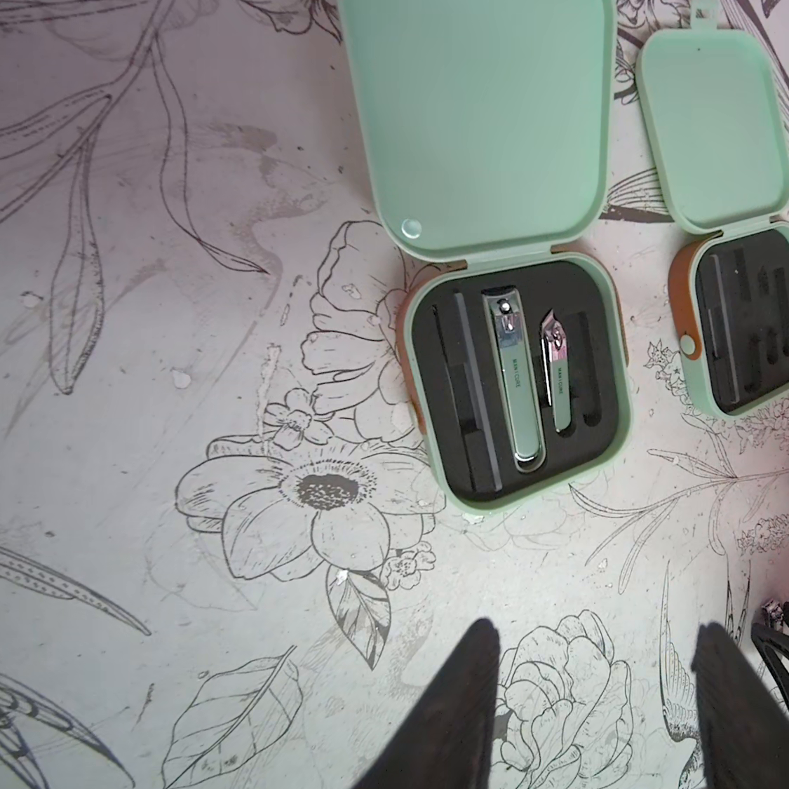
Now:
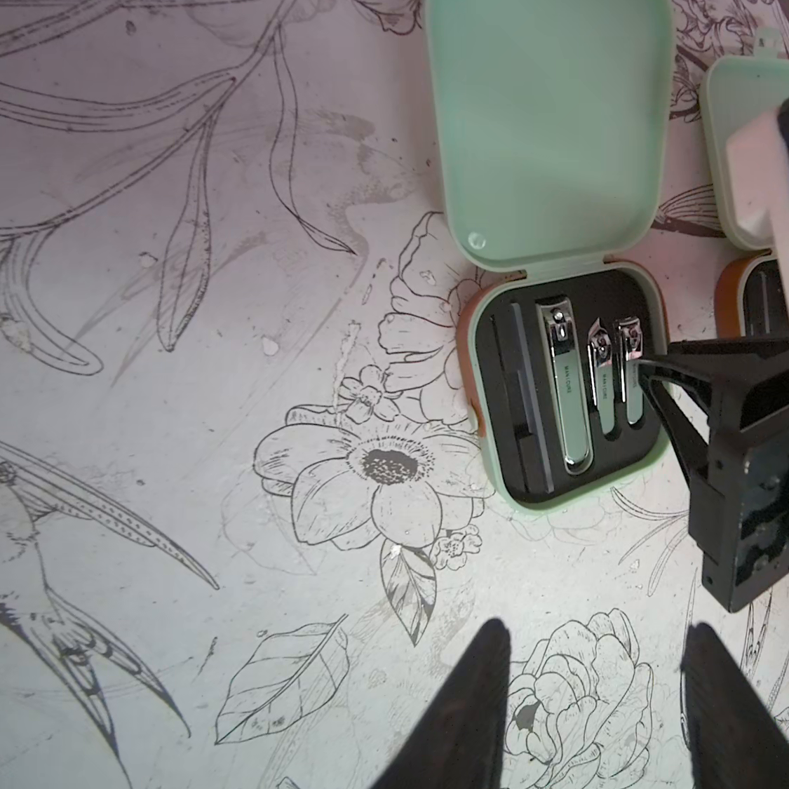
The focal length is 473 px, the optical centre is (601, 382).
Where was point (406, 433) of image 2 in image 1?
[342, 454]
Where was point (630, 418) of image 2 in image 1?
[586, 413]
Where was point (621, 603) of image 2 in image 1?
[590, 604]
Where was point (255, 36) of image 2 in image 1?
[129, 48]
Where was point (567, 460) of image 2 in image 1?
[518, 457]
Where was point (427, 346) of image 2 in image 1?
[357, 362]
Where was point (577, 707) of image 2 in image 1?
[552, 711]
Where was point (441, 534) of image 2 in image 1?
[390, 554]
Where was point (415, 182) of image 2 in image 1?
[328, 192]
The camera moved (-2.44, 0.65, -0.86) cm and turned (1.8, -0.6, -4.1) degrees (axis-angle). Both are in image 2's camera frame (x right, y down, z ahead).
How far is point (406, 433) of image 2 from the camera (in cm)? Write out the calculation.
Match in image 1: (342, 454)
Lens distortion: small
Without the rotation = (342, 454) rotated by (-1.8, 0.6, 4.1) degrees = (342, 450)
Shift in x = 342 - 406 = -64 px
Pixels from centre = 342 - 601 = -259 px
Depth = (focal length · move right - pixels from centre · move ahead) / shift = (473 · (-2.44) - (-259) · (-0.86)) / (-64) = (-1154.12 - 222.74) / (-64) = -1376.86 / (-64) = 21.5 cm
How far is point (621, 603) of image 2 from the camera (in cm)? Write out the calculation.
Match in image 1: (590, 604)
Lens distortion: small, but non-square pixels can throw off triangulation
Depth ≈ 28.4 cm
